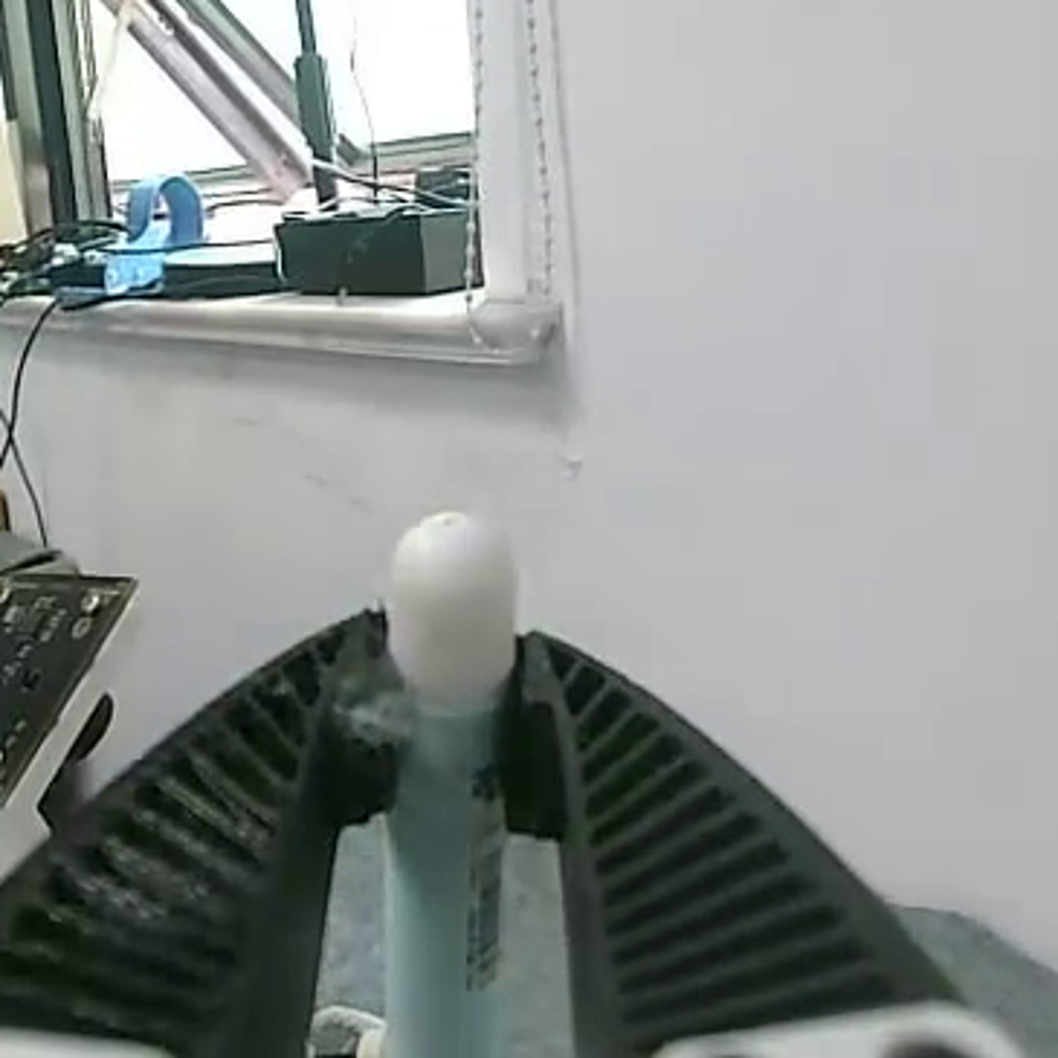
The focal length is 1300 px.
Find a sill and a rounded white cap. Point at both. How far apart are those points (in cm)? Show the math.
Sill: pixel (386, 328), depth ~ 80.4 cm
Rounded white cap: pixel (450, 598), depth ~ 11.7 cm
Gap in the image plane ~ 10.4 cm
Depth gap = 80.4 - 11.7 = 68.7 cm
Straight-line distance = sqrt(gap in the image plane**2 + depth gap**2) = sqrt(10.4**2 + 68.7**2) = 69.5 cm
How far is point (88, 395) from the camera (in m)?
1.224
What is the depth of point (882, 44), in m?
0.545
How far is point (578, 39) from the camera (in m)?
0.679
